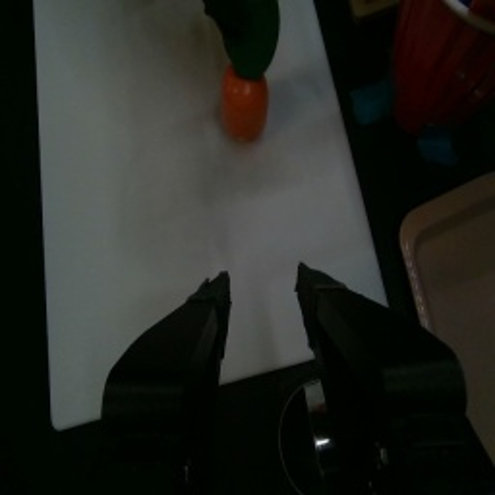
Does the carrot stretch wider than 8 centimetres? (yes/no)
no
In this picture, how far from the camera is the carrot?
23.2 centimetres
